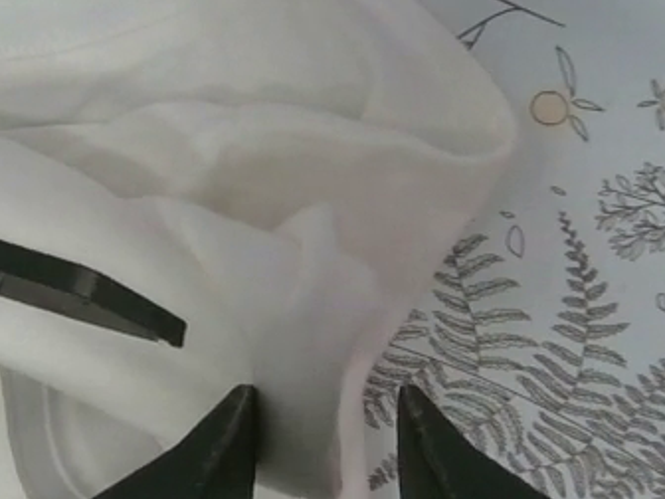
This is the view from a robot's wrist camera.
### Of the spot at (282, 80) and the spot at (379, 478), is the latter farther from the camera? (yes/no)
Yes

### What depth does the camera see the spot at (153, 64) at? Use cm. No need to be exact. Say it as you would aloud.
Twenty centimetres

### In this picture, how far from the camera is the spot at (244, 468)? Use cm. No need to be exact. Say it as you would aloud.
Twelve centimetres

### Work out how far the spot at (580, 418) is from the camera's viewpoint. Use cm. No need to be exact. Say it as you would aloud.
Twenty-one centimetres

